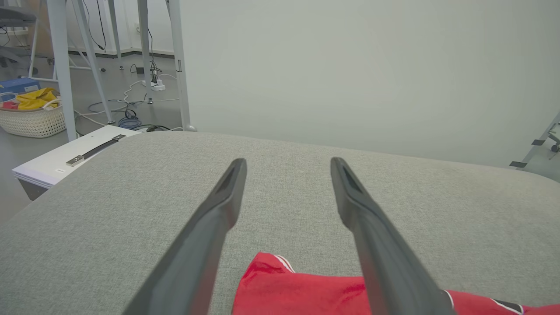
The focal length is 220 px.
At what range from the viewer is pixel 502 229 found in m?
0.300

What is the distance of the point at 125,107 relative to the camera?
1.403m

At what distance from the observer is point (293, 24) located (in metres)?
0.557

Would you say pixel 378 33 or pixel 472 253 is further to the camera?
pixel 378 33

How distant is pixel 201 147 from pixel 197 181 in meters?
0.109

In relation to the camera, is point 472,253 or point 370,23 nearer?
point 472,253

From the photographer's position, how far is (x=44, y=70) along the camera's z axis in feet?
5.588

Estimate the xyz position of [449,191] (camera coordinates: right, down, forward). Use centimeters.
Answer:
(30.1, 7.3, 36.8)

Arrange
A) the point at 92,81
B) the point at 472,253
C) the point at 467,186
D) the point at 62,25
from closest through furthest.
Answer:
the point at 472,253 → the point at 467,186 → the point at 62,25 → the point at 92,81

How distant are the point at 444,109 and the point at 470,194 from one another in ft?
1.225

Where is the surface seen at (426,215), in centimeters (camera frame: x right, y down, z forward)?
(21.7, 9.6, 30.9)

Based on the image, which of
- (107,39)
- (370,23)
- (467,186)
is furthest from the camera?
(107,39)

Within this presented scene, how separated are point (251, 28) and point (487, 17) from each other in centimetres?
60.5

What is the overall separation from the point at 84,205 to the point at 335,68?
2.016ft

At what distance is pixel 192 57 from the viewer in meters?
0.619

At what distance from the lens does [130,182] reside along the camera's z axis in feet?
1.029

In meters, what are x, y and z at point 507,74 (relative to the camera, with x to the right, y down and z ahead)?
(0.645, -0.215, 0.569)

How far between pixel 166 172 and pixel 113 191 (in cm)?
7.2

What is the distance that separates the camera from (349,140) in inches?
28.24

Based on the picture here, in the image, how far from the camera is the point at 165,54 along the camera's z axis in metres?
2.278

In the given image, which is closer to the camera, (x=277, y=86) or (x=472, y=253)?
(x=472, y=253)

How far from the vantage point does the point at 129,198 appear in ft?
0.933

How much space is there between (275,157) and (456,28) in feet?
1.903
